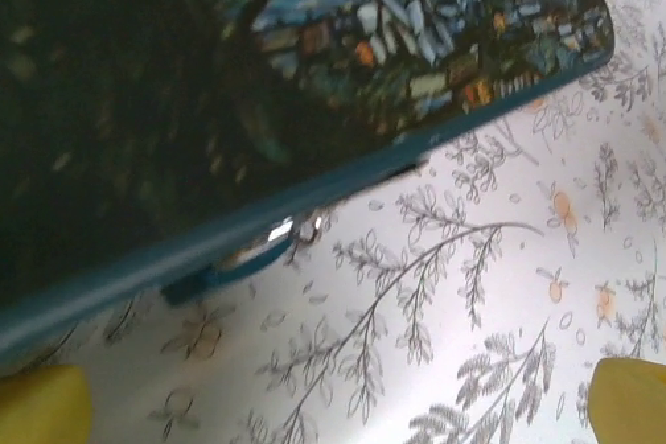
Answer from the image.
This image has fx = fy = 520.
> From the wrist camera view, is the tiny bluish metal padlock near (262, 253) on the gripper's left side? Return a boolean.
True
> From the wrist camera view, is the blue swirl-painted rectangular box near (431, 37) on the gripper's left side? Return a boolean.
False
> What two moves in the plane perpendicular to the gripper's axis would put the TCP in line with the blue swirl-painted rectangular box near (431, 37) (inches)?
Right 0.5 inches and up 2.4 inches.
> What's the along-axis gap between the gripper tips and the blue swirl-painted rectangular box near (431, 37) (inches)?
Approximately 0.3 inches.
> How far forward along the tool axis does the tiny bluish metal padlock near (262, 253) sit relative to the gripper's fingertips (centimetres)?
Approximately 1.8 centimetres.
